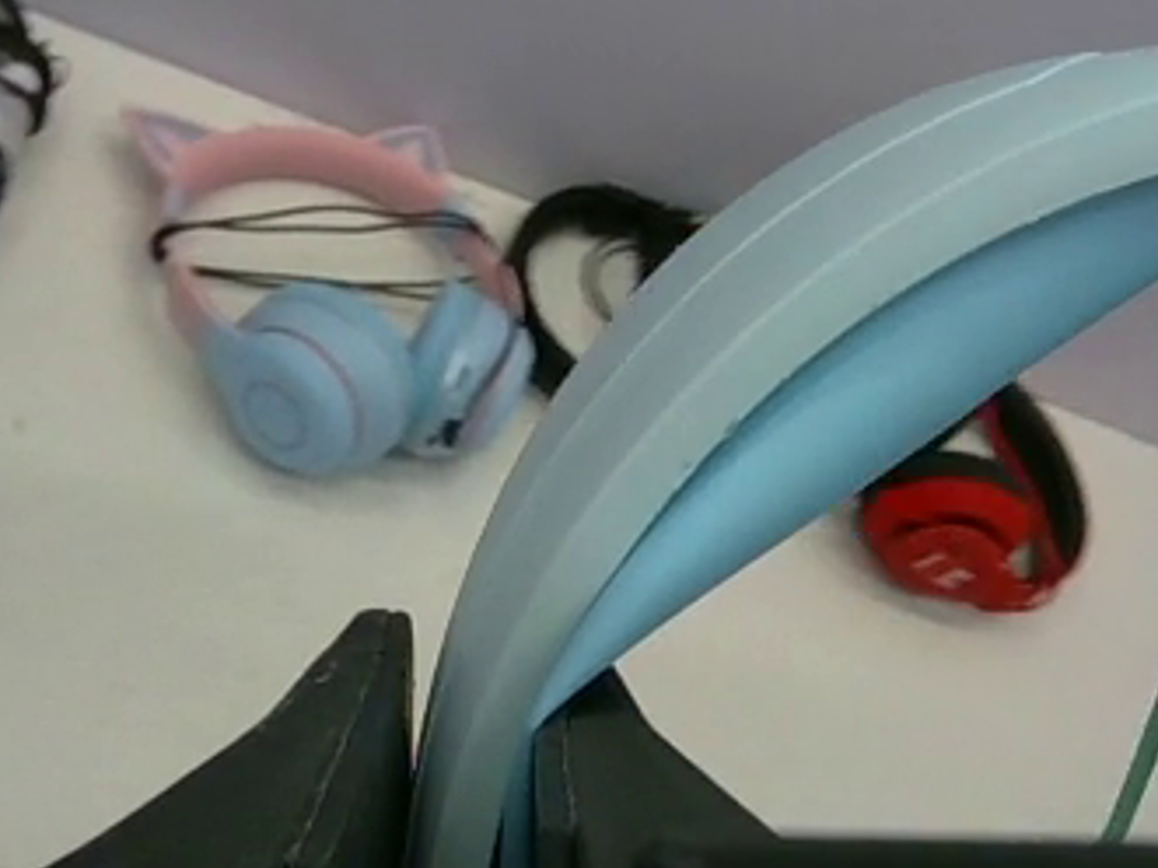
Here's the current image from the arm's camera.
Q: How must the ear cup at pixel (316, 369) translate in the camera frame (left/right, up/down, forward/back) to arrive where the headband at pixel (393, 169) is? Use inches.
A: Right: 0.8 inches; up: 4.5 inches; forward: 5.3 inches
Q: Considering the gripper fingers open to 6.1 inches, is the ear cup narrow enough to fit between them? (Y/N)
A: Y
